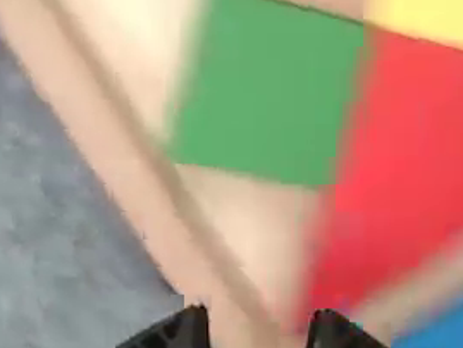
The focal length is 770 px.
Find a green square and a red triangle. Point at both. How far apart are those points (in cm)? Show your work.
Green square: at (271, 78), depth ≈ 16.0 cm
Red triangle: at (456, 133), depth ≈ 16.6 cm
Difference in the image plane ≈ 4.1 cm
Depth difference = 16.6 - 16.0 = 0.6 cm
Total distance = √(difference in the image plane² + depth difference²) = √(4.1² + 0.6²) = 4.1 cm
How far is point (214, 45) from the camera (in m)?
0.157
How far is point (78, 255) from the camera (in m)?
0.170
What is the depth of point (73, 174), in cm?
16.7
